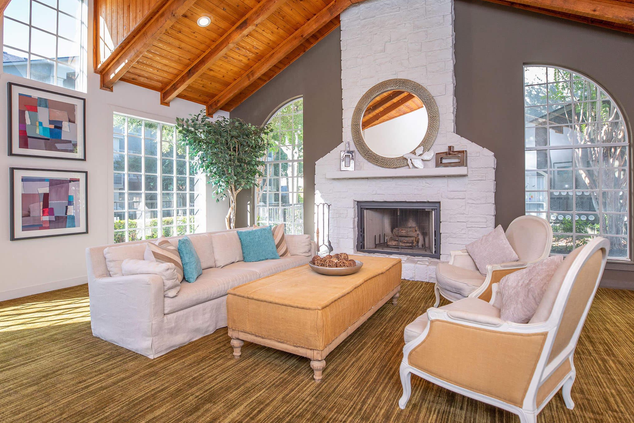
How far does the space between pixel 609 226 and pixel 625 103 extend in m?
1.46

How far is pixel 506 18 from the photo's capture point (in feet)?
14.7

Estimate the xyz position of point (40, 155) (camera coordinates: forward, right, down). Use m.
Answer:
(4.19, -3.22, -0.65)

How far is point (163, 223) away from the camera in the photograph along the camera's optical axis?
19.1ft

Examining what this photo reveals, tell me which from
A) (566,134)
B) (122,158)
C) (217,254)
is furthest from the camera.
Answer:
(122,158)

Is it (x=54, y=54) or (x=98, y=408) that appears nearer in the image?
(x=98, y=408)

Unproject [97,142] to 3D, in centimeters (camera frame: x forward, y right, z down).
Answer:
(478, -292, -92)

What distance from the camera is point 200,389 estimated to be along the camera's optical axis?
215cm

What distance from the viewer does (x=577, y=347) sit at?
2642mm

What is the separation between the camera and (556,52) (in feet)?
14.1

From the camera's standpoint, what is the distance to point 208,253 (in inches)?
139

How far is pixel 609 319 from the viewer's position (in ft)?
10.5

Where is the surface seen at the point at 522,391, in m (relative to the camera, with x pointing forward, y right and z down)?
(1.55, 0.88, 0.77)

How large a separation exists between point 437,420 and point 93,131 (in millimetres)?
5039

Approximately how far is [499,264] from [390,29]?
365 cm

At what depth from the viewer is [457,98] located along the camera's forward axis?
15.7 ft

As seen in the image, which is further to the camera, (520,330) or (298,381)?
(298,381)

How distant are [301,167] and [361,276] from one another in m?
3.56

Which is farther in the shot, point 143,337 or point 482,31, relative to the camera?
point 482,31

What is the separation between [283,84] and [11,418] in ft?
18.0

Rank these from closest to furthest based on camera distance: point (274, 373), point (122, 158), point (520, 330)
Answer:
point (520, 330), point (274, 373), point (122, 158)

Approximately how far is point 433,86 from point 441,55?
1.33 feet

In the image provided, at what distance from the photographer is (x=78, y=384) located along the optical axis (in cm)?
222
